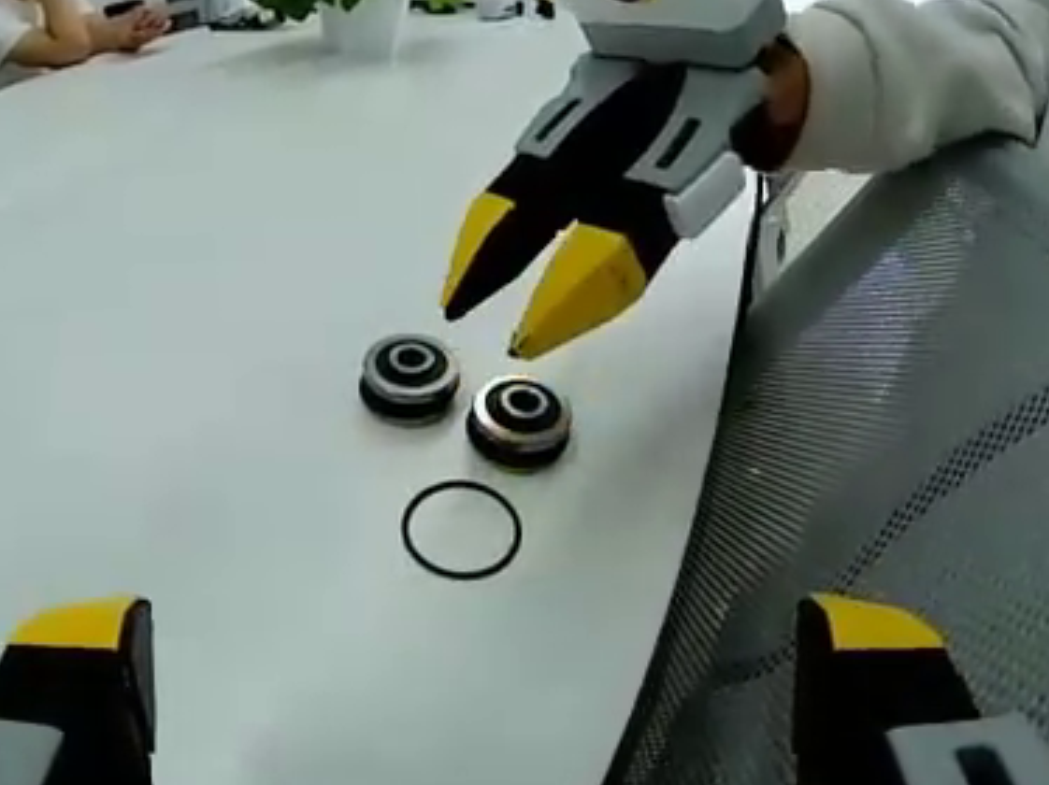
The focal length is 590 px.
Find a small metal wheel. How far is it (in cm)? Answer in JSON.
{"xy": [408, 371], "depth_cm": 25.1}
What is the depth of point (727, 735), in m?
0.157
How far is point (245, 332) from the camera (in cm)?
29.0
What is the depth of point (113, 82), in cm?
71.6
